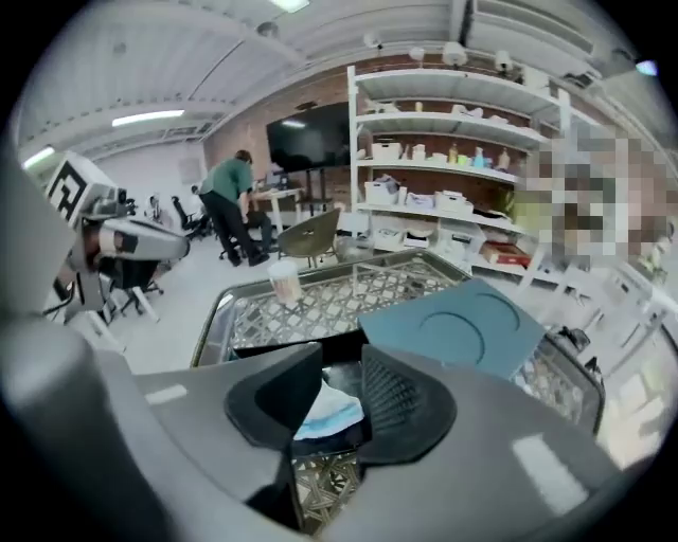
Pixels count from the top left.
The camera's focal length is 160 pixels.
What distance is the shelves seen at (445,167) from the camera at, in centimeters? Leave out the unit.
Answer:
106.2
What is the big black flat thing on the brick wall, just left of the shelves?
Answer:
A TV screen
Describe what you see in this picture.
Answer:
A robot gripper is over a patterned table with a cup and a blue-grey flat panel on it, in a bright room with white shelves, chairs and a person leaning over near a desk.
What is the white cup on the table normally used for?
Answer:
It is normally used for holding a drink.
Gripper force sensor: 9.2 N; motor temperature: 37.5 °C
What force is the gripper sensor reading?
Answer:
The gripper force sensor reads 9.2 N.
